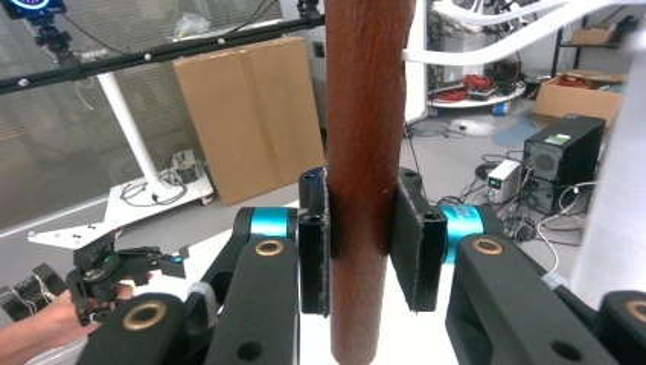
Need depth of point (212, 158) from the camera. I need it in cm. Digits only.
210.3
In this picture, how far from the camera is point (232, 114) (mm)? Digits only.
2033
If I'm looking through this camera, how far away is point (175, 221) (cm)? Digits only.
218.1
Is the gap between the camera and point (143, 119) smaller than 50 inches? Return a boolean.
False
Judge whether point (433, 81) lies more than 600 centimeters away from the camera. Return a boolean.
False
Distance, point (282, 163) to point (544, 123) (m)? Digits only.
1.919
